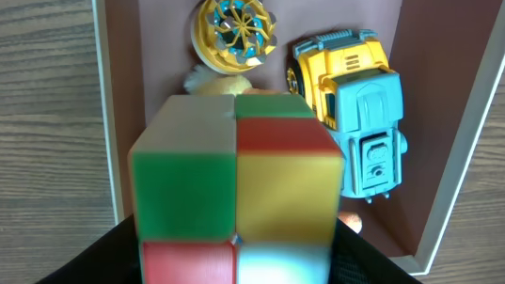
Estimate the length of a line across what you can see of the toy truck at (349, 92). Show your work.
Actual size ≈ 10.9 cm
Edge pixels: (320, 35), (396, 185)
Apparent size = √((396 - 320)² + (185 - 35)²) = 168 px
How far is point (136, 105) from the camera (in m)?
0.198
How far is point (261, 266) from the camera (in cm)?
7.6
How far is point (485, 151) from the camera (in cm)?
28.0
